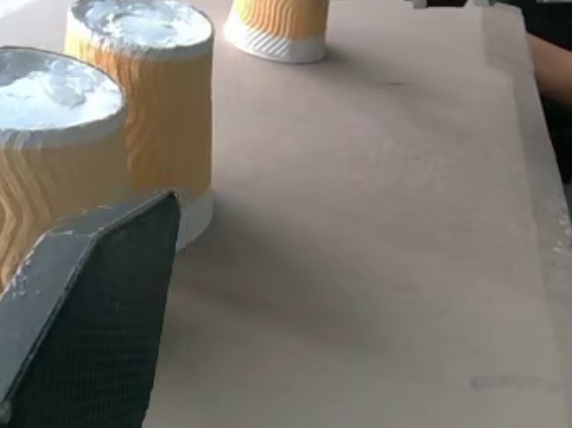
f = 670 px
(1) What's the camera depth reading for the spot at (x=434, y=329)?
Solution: 26.9 cm
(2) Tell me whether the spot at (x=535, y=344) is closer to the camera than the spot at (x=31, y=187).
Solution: no
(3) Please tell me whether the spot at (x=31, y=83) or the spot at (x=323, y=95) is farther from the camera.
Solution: the spot at (x=323, y=95)
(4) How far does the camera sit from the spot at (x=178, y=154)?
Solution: 25.7 cm
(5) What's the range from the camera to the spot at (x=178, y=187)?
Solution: 26.4 cm
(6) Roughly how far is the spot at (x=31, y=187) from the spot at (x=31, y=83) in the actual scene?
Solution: 3.9 cm
